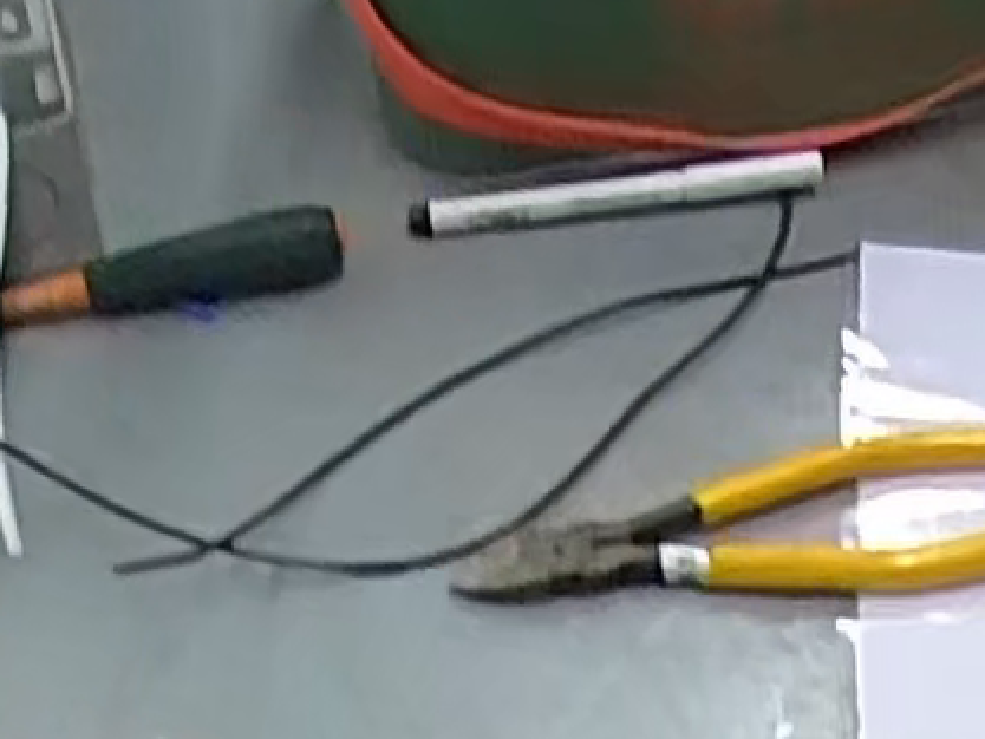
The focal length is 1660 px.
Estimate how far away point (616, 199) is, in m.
0.572
